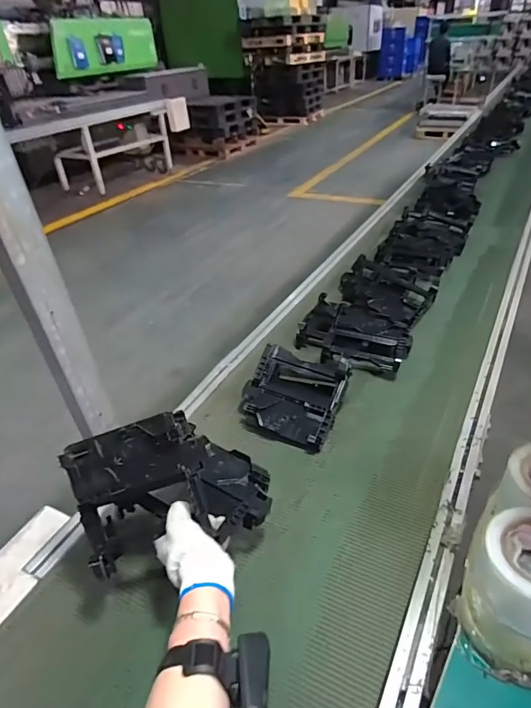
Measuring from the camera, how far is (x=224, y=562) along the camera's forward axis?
0.524m

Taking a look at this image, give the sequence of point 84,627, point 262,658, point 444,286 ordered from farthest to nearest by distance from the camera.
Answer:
1. point 444,286
2. point 84,627
3. point 262,658

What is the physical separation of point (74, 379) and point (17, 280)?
0.172 m

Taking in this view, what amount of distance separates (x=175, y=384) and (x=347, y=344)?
128.0 centimetres

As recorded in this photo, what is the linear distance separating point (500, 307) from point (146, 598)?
1033mm

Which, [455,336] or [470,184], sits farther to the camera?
[470,184]

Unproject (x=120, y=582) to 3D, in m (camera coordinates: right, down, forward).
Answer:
(-0.207, 0.331, 0.643)

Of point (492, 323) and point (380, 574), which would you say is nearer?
point (380, 574)

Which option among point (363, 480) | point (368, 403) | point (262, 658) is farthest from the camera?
point (368, 403)

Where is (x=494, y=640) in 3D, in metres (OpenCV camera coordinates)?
(0.257, 0.322, 0.467)

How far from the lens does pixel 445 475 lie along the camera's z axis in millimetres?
733

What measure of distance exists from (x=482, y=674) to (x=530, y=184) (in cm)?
187.8

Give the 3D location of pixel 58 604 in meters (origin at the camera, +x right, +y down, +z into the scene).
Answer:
(-0.293, 0.358, 0.637)

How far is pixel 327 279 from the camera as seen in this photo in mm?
1342

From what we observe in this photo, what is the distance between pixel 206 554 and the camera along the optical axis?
514 mm

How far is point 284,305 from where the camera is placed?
4.153 ft

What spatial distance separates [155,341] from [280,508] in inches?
78.22

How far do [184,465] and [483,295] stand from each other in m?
0.974

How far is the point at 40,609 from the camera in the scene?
63.7 centimetres

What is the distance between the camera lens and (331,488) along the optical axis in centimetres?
73.0

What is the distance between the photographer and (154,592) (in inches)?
24.56

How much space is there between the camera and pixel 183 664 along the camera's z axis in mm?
402

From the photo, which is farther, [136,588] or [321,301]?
[321,301]
